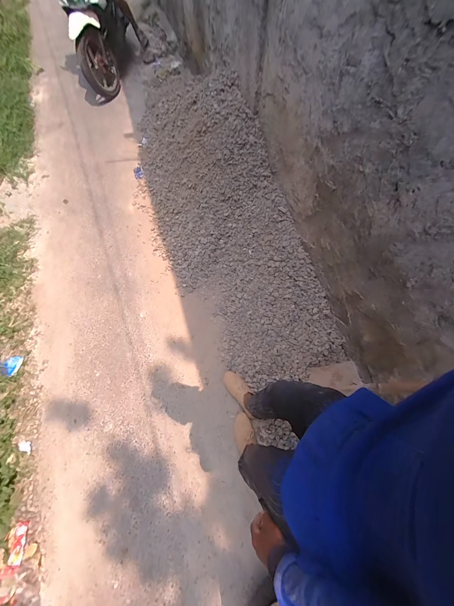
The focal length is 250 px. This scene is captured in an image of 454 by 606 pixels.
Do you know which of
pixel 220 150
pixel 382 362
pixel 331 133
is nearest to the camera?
pixel 331 133

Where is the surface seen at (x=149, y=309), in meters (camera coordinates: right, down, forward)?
(-0.499, 0.041, 1.602)

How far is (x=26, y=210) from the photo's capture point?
2.111 m

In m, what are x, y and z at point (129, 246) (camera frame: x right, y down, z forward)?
(-0.720, -0.416, 1.849)

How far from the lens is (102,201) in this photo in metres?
2.114

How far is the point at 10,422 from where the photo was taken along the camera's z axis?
136.2cm

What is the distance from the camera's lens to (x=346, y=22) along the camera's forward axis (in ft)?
2.601

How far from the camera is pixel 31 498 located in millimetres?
1227

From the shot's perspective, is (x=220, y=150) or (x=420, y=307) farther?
(x=220, y=150)

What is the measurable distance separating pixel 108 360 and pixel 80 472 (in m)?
0.554

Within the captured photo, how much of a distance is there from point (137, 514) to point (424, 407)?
1.382 meters

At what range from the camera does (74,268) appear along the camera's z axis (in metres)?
1.762

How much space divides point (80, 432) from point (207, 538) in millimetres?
805

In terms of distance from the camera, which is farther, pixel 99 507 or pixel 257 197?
pixel 257 197

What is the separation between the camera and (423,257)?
2.368ft

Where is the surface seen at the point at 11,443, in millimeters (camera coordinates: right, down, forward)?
(-1143, 742, 1325)

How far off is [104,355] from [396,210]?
1.545 meters

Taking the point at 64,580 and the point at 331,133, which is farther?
the point at 64,580

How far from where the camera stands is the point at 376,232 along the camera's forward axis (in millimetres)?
869

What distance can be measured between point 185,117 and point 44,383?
221.8cm

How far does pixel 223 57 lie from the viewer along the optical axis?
1.977 m

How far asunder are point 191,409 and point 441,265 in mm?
1222

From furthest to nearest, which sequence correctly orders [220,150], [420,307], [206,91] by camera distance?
[206,91] > [220,150] > [420,307]
